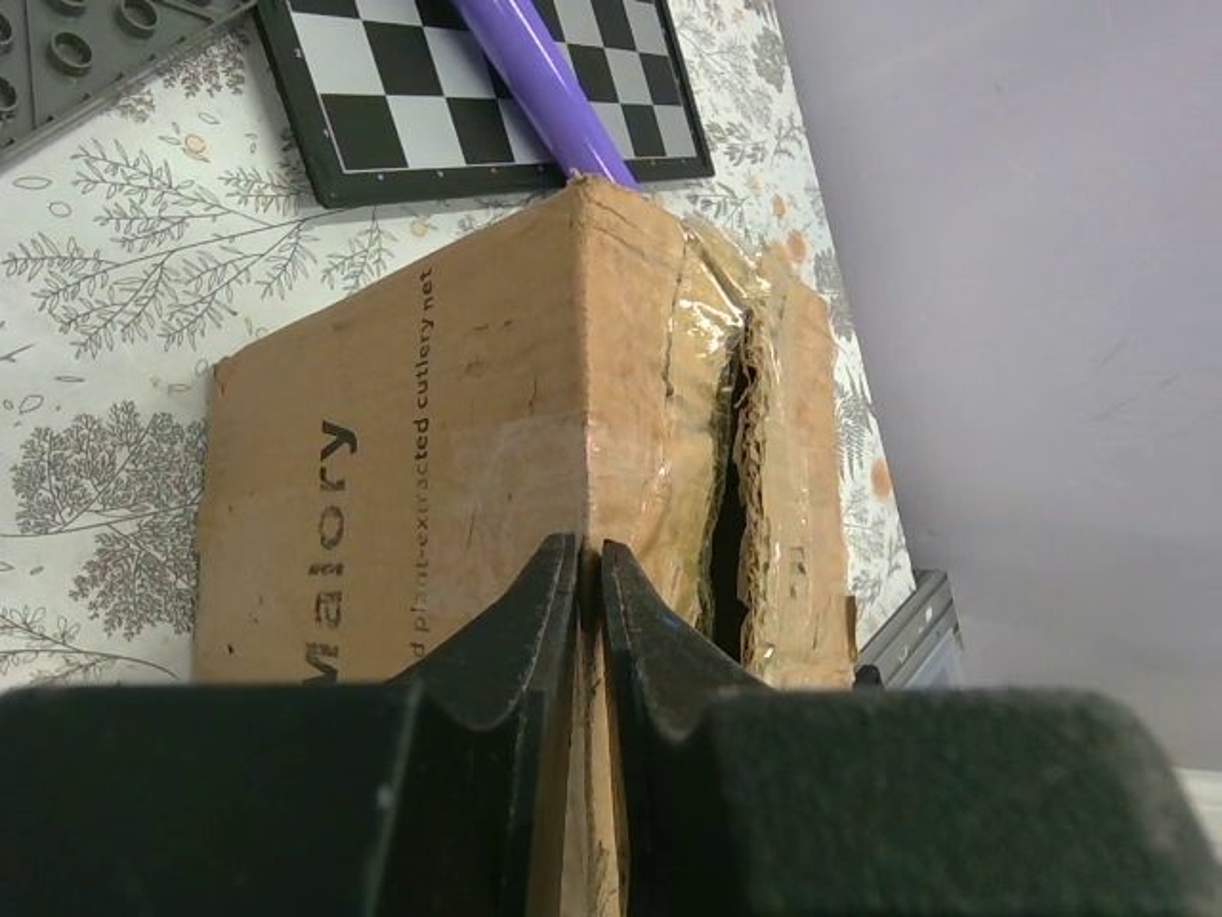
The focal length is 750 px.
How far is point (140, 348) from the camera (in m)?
0.288
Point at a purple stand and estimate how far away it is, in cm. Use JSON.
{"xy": [510, 33], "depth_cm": 37.6}
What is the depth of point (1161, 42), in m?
0.557
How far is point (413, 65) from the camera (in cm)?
36.7
